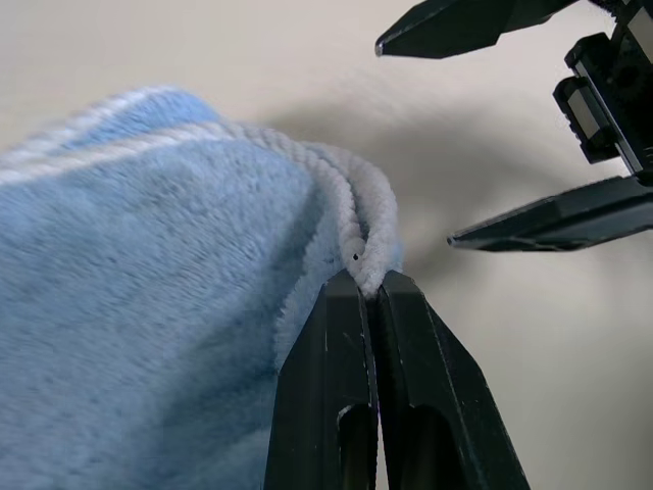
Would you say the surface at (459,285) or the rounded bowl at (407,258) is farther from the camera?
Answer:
not in view
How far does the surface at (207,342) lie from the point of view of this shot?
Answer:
~4.1 in
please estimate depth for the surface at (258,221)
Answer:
~4.6 in
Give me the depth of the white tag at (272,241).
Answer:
not visible
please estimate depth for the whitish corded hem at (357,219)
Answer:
~4.2 in
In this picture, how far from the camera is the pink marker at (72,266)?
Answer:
pink marker not found
